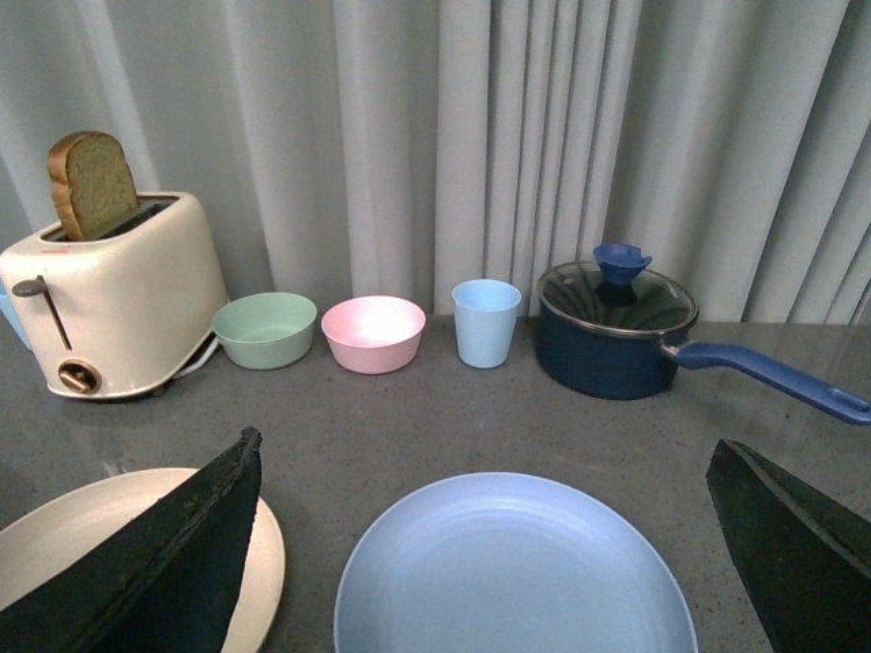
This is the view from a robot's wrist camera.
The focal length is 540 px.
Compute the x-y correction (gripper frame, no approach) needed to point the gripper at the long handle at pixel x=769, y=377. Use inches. The in-plane displacement from the gripper axis to the long handle at pixel x=769, y=377 amounts to 10.7 inches to the right and 7.4 inches down.
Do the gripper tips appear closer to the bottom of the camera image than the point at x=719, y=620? No.
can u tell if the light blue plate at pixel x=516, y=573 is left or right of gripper Going by the photo, right.
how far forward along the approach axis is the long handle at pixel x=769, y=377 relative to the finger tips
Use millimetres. That'd be 297 millimetres.
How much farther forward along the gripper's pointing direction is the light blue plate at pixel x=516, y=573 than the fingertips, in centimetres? The light blue plate at pixel x=516, y=573 is 17.0 centimetres ahead.
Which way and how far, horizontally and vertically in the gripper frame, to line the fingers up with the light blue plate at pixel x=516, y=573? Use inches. To center the light blue plate at pixel x=516, y=573 on the tool axis, the gripper moves 1.9 inches to the right and 10.6 inches down.
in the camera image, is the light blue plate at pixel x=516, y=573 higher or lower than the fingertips The light blue plate at pixel x=516, y=573 is lower in the camera image.
